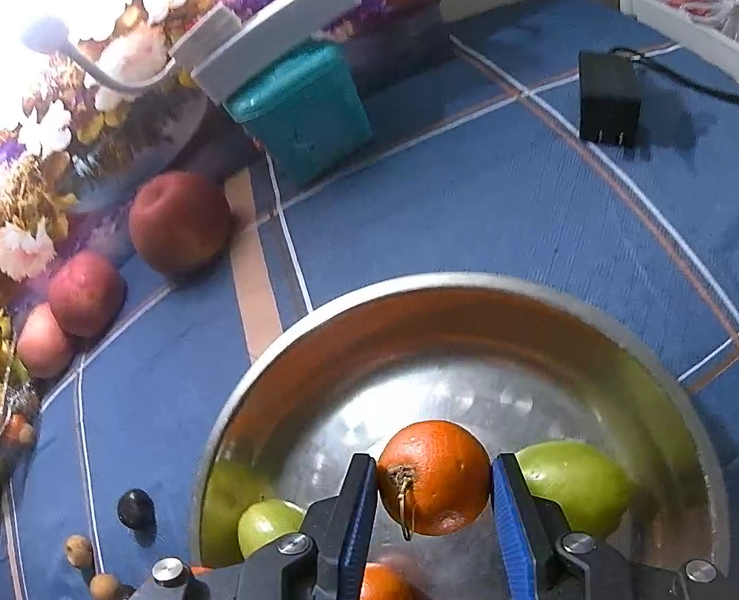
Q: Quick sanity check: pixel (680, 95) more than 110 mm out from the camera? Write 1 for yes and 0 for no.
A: 1
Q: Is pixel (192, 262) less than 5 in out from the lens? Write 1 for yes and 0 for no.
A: 0
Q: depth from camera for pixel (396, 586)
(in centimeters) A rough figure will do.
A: approx. 13 cm
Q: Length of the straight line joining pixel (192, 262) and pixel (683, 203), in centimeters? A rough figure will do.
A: approx. 32 cm
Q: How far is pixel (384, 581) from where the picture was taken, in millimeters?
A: approx. 134 mm
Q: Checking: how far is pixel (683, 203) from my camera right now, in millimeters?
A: approx. 188 mm
